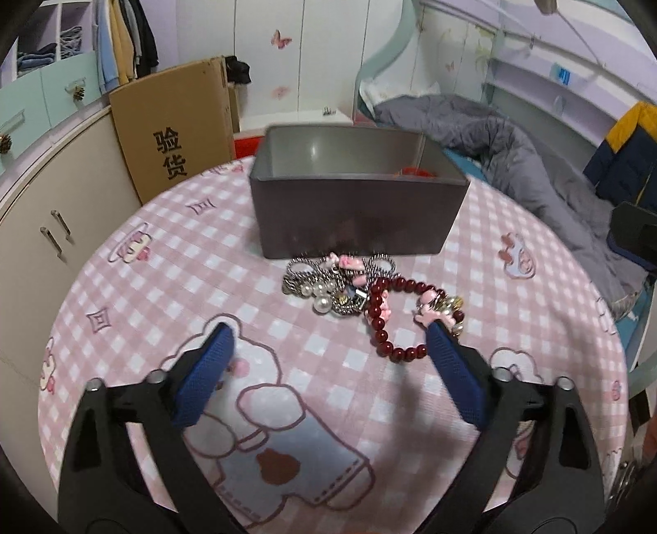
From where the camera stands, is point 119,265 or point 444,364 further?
point 119,265

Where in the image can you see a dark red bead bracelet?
(390, 325)

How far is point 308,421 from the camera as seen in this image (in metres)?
0.12

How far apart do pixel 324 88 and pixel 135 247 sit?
1620 mm

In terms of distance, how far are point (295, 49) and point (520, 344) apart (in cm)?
168.0

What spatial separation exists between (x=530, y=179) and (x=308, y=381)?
2.859 ft

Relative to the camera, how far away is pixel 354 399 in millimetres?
124

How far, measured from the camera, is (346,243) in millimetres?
178

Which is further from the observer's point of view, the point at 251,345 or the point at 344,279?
the point at 344,279

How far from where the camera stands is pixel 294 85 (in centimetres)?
128.6

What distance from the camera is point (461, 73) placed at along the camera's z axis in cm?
133.7

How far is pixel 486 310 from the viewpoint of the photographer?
161mm

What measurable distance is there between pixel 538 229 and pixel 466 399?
28.1 centimetres

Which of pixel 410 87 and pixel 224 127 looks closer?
pixel 224 127

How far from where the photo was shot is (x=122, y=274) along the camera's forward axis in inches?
6.47

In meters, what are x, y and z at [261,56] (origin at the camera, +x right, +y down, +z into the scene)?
(-0.400, -1.232, 1.078)

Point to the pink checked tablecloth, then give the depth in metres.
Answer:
[164, 263], 0.176 metres

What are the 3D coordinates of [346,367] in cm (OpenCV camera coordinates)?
(1.0, 5.7, 13.7)

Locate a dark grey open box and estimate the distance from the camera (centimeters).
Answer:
[353,214], 15.8 centimeters

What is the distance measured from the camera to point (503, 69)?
3.814 feet
